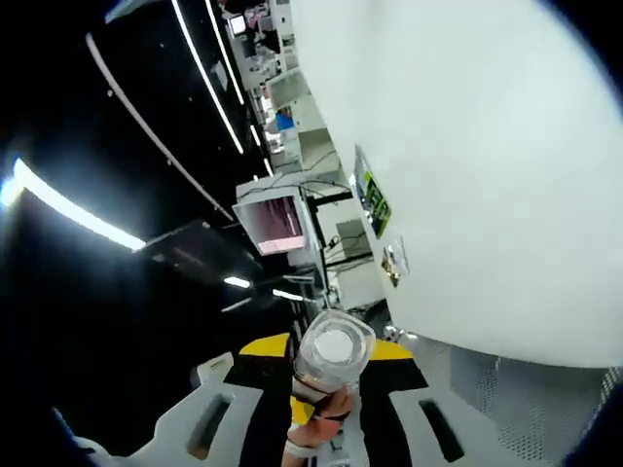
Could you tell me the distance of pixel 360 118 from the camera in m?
0.293

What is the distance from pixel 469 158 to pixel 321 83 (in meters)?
0.526

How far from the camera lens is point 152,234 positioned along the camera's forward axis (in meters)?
1.925

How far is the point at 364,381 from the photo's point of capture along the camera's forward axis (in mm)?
68

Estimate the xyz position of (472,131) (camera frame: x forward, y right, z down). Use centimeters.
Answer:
(9.9, 10.1, -7.7)

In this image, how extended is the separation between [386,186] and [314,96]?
574mm

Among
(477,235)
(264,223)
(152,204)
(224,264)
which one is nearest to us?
(477,235)

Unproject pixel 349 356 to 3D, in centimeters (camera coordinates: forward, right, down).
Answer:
(9.5, 1.3, 5.8)

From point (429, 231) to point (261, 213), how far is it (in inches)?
24.77

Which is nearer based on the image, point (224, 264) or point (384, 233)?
point (384, 233)

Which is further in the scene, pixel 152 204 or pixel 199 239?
pixel 152 204

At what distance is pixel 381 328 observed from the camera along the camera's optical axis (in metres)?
2.008

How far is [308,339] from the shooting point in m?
0.100

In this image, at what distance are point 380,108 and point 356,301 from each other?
162.6cm

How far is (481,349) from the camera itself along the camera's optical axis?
129mm

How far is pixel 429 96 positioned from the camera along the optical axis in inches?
4.88

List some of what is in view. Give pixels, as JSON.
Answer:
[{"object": "clear round-ended bottle", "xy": [332, 352]}]

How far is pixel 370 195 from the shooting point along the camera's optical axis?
1.176 feet
